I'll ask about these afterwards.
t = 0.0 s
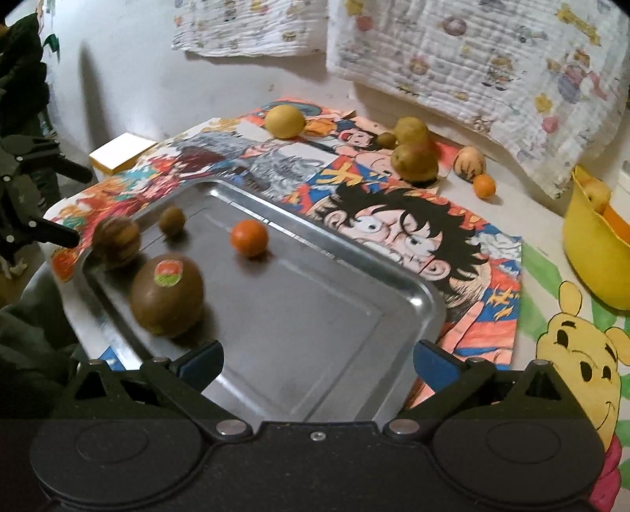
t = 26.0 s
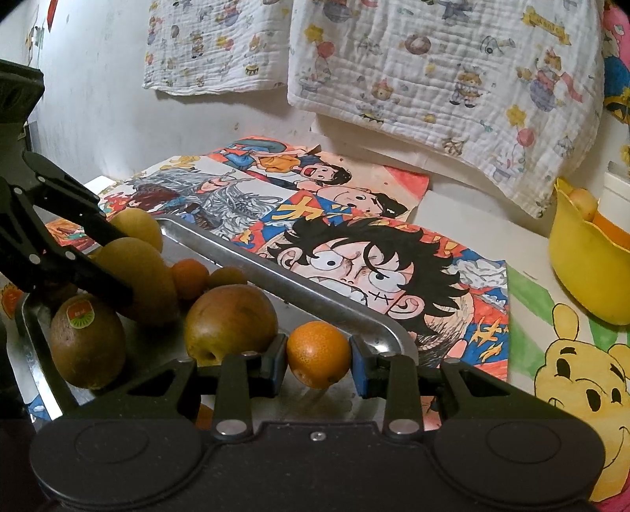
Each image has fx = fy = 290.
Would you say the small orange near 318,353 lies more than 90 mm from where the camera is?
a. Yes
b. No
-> a
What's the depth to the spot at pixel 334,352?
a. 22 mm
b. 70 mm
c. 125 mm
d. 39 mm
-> c
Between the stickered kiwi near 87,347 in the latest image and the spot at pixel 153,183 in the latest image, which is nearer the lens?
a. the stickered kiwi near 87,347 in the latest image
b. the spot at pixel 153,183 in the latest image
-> a
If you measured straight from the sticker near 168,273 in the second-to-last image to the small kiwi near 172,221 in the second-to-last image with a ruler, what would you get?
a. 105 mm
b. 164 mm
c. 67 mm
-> a
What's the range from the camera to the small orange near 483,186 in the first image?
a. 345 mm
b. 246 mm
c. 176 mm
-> a
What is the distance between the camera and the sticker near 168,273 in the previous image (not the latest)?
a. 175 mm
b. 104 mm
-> a
